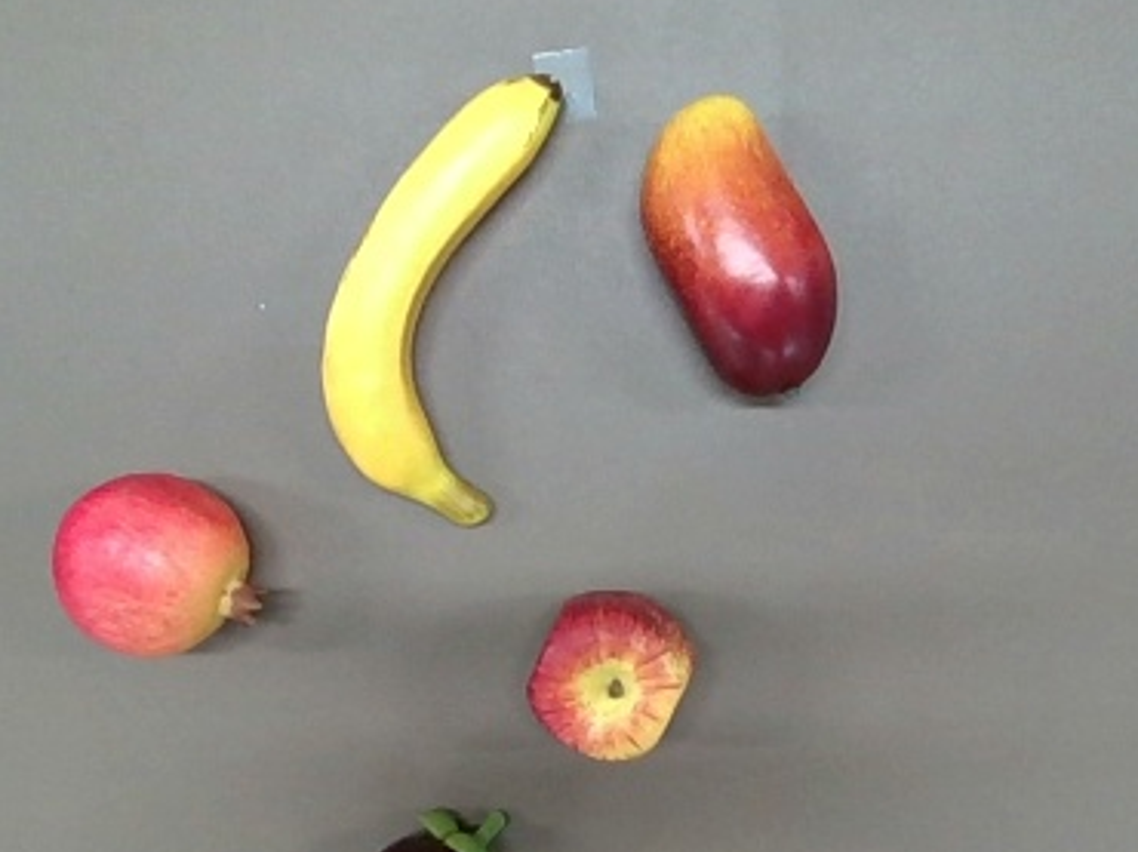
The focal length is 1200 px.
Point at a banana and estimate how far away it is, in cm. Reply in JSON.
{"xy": [493, 136], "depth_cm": 47.7}
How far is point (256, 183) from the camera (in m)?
0.51
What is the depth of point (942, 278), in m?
0.51
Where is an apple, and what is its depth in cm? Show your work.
Pixel: (616, 665)
Opposite edges: (577, 747), (644, 599)
Size in the image = √((644 - 577)² + (747 - 599)²) = 162 px
True size ≈ 6.8 cm
Distance from the camera = focal length · true size / size in the image = 1200 · 6.8 / 162 = 50.4 cm
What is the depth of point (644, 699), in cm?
48.5
